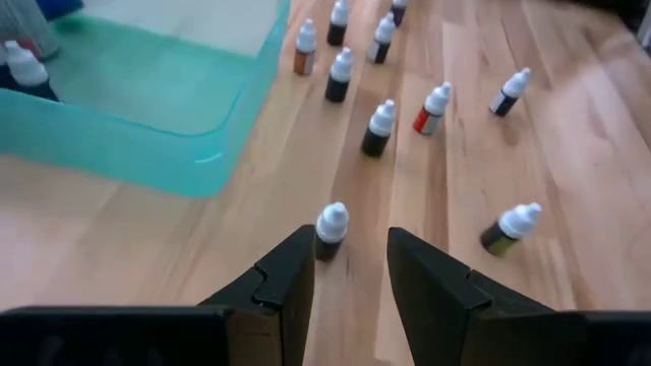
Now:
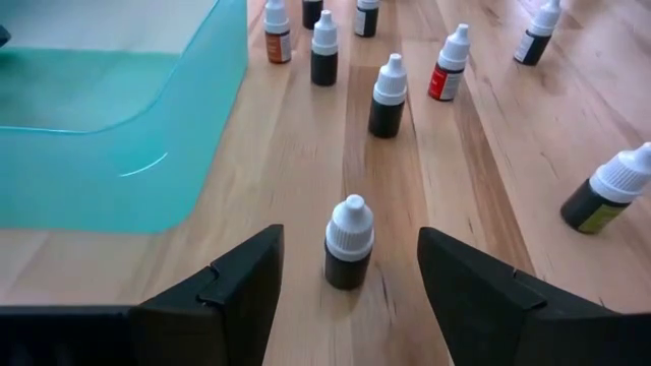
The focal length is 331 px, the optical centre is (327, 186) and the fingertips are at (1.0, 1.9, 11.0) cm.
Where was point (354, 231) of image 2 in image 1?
[335, 225]
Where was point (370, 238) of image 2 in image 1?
[344, 230]
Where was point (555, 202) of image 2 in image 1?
[478, 229]
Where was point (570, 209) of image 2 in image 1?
[485, 236]
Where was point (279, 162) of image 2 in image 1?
[290, 159]
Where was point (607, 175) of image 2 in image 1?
[508, 218]
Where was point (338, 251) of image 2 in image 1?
[322, 235]
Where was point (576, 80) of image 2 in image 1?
[529, 136]
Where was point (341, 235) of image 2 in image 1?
[326, 225]
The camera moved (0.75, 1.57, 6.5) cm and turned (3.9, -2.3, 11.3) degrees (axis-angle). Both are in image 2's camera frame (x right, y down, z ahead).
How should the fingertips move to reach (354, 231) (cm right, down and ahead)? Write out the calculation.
In image 1: (335, 225)
Lens distortion: small
Without the rotation = (335, 225) rotated by (-3.9, 2.3, -11.3) degrees = (358, 244)
Parallax in y = 244 - 231 = 13 px
Pixels from centre = 244 - 186 = 58 px
Depth = (focal length * move down - pixels from centre * move ahead) / parallax = (331 * 1.57 - 58 * 6.5) / 13 = (519.67 - 377) / 13 = 142.67 / 13 = 11.0 cm
Right of the camera = (x - centre x) * depth / focal length = (354 - 327) * 11.0 / 331 = 0.9 cm
Down from the camera = (y - centre y) * depth / focal length = (231 - 186) * 11.0 / 331 = 1.5 cm
From the fingertips = (right, down, depth) - fingertips = (0.9, 1.5, 11.0) - (1.0, 1.9, 11.0) = (-0.1, -0.4, 0.0) cm
Between the fingers? yes
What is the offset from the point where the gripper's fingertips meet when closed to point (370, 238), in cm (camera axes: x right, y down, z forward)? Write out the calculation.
In image 1: (344, 230)
Lens distortion: small
Without the rotation = (344, 230) rotated by (-3.9, 2.3, -11.3) degrees = (368, 248)
Parallax in y = 248 - 238 = 10 px
Pixels from centre = 248 - 186 = 62 px
Depth = (focal length * move down - pixels from centre * move ahead) / parallax = (331 * 1.57 - 62 * 6.5) / 10 = (519.67 - 403) / 10 = 116.67 / 10 = 11.7 cm
Right of the camera = (x - centre x) * depth / focal length = (370 - 327) * 11.7 / 331 = 1.5 cm
Down from the camera = (y - centre y) * depth / focal length = (238 - 186) * 11.7 / 331 = 1.8 cm
From the fingertips = (right, down, depth) - fingertips = (1.5, 1.8, 11.7) - (1.0, 1.9, 11.0) = (0.5, -0.1, 0.7) cm
Between the fingers? maybe
